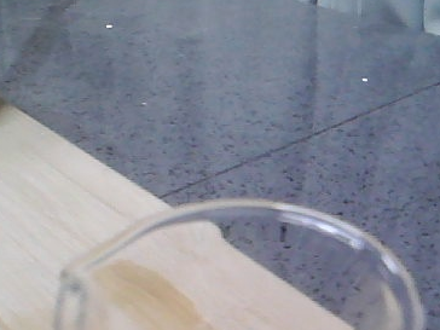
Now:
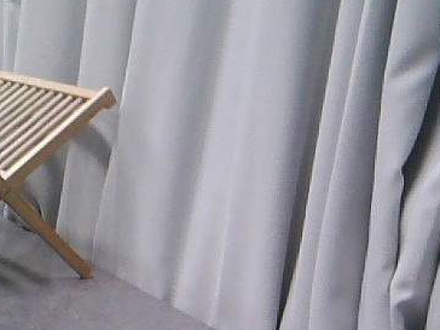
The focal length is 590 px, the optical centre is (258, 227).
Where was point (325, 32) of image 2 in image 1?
out of view
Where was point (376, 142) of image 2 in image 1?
out of view
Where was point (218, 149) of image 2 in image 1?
out of view
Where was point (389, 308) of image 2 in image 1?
out of view
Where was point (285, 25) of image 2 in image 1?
out of view
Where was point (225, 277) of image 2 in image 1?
out of view
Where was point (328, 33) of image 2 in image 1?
out of view
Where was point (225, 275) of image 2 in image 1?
out of view
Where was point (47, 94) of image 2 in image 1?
out of view
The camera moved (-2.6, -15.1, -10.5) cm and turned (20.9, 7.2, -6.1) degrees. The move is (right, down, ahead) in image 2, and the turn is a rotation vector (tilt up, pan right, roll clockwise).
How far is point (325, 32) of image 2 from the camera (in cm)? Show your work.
In image 1: out of view, so can't triangulate
Depth ≈ 67.9 cm
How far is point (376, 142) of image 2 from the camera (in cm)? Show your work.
In image 1: out of view, so can't triangulate
Depth ≈ 60.9 cm
